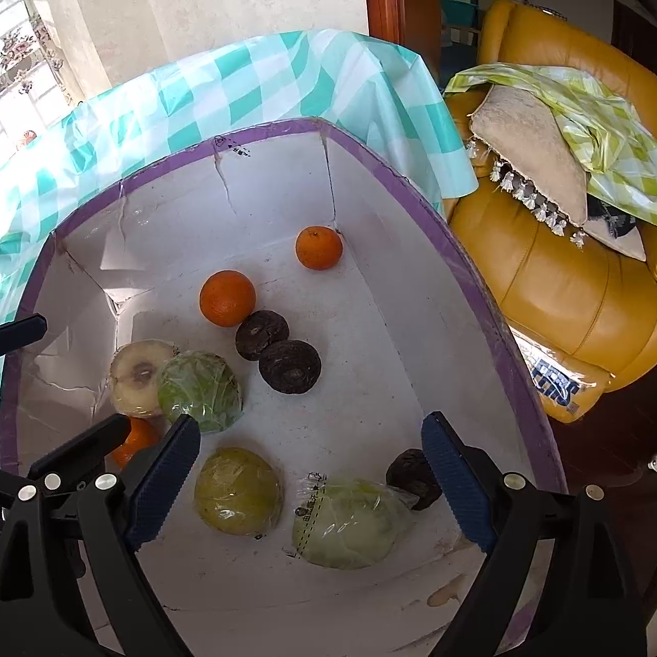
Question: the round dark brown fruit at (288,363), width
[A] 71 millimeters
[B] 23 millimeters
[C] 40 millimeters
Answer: [C] 40 millimeters

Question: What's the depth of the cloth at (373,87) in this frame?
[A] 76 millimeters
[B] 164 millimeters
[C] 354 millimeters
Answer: [B] 164 millimeters

